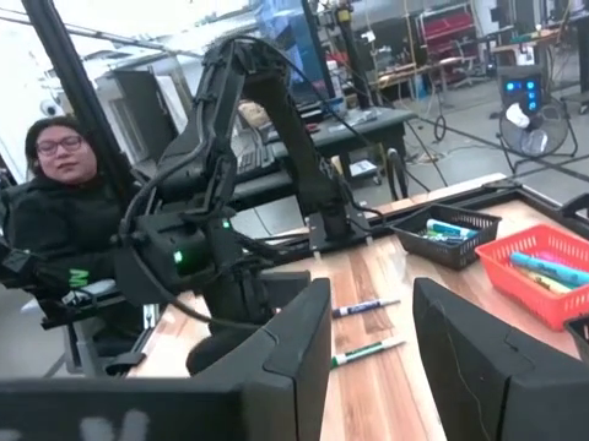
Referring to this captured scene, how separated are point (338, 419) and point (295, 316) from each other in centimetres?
38.2

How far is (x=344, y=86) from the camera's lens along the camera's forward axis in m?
1.627

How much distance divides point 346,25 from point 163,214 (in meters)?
1.406

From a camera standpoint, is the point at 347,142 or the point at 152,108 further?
the point at 152,108

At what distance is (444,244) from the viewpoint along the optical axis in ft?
1.902

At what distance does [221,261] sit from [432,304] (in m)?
0.334

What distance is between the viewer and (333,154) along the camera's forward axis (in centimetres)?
121.3

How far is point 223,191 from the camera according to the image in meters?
0.402

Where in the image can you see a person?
(63, 184)

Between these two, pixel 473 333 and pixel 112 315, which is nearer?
pixel 473 333

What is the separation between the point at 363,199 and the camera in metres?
3.434

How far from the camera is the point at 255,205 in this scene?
4.024ft

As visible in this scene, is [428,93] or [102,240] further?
[428,93]

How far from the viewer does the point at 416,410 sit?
38.6 cm

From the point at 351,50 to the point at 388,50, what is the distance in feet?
10.631

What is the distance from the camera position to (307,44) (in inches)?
39.69

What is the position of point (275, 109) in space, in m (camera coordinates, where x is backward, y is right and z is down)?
(-0.624, -0.028, -0.172)

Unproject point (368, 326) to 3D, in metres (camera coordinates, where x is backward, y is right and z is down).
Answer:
(-0.537, 0.102, 0.145)
